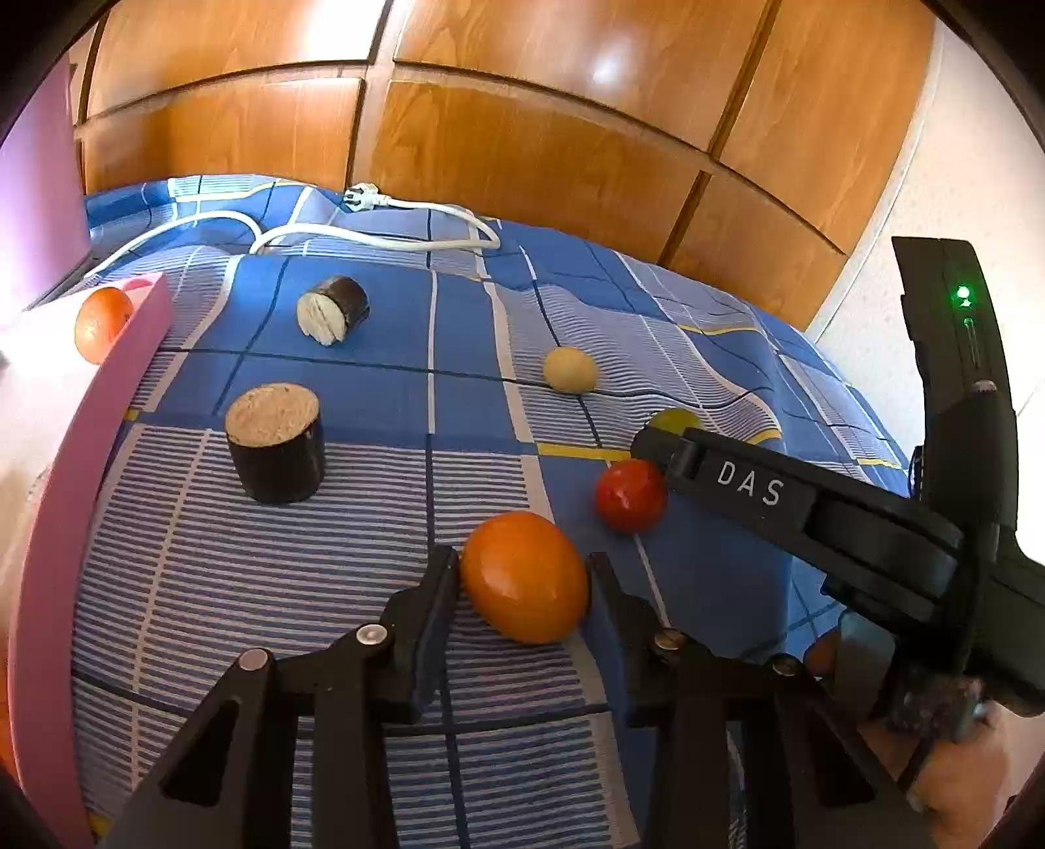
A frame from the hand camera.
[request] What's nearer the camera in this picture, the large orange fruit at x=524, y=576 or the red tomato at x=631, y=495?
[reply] large orange fruit
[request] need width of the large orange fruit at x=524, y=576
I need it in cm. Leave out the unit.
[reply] 4.1
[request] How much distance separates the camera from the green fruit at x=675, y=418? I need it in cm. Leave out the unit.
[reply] 17.9
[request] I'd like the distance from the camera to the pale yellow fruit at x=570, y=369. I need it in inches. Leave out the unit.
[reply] 7.7
